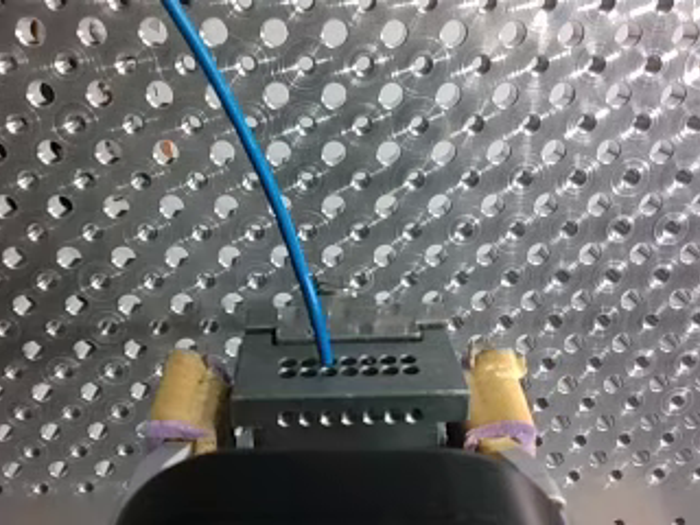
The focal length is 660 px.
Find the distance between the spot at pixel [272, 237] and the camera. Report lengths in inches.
9.7 in
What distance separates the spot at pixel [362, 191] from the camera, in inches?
9.5 in
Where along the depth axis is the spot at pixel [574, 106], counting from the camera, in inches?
9.3 in
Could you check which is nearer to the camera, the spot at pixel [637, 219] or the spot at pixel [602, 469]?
the spot at pixel [637, 219]
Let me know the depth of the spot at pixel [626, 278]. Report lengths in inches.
10.4 in
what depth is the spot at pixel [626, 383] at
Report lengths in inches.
11.1 in
